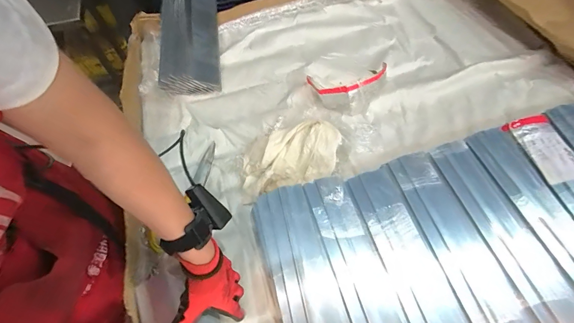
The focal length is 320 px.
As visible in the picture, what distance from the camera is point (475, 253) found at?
0.492m

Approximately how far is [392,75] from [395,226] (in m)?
0.410

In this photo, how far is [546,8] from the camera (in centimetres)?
82.7

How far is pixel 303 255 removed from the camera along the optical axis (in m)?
0.499

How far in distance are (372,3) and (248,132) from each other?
52.4cm

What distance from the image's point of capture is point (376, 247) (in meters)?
0.509

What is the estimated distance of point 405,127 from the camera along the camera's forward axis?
69.3 centimetres

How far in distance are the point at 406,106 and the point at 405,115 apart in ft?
0.075

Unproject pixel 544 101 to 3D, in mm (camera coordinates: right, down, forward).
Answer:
(529, -124, 662)

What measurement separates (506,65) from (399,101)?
0.255 meters

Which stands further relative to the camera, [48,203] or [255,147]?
[255,147]

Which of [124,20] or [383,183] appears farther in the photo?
[124,20]

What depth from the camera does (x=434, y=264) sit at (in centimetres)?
49.0

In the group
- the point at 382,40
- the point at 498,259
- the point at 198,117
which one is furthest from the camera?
the point at 382,40

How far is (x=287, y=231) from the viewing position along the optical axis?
517 mm

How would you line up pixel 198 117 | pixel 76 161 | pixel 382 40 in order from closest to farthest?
pixel 76 161 < pixel 198 117 < pixel 382 40

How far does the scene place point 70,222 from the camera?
0.408m

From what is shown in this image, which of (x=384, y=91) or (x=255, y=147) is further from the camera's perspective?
(x=384, y=91)

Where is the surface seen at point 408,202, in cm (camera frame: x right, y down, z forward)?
(20.3, 6.9, 54.1)

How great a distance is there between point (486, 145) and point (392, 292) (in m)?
0.319

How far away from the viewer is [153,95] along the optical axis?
0.730 m

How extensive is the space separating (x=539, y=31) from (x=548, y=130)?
10.44 inches

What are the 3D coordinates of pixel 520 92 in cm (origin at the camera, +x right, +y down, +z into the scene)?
(49.3, -14.6, 68.2)
